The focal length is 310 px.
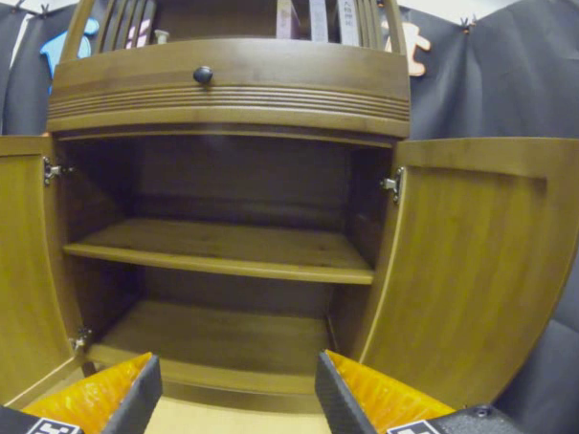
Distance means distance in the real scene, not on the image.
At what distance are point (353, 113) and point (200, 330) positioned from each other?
57.9cm

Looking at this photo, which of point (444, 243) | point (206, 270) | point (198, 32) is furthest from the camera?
point (198, 32)

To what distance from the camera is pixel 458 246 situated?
0.25m

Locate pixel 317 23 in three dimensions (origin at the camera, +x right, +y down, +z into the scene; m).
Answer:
(0.074, -0.433, 0.490)

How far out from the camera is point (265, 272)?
41.3cm

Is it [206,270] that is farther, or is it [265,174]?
[265,174]

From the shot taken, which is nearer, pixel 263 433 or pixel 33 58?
pixel 263 433

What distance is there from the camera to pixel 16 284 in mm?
286

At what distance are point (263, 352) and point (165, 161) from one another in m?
0.53

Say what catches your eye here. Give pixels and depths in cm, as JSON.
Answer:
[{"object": "bare shelves", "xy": [218, 248], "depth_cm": 48.2}, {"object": "brown shoe cabinet", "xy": [228, 90], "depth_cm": 34.7}]

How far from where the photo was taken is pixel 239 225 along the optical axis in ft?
2.11

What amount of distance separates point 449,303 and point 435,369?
78 mm

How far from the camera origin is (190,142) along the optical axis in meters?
0.64

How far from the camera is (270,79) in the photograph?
0.35 m

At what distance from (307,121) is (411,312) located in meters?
0.28

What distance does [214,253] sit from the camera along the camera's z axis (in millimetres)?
453

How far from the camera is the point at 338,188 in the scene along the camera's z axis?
2.209 feet

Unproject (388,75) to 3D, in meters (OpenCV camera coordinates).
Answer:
(0.136, -0.210, 0.348)
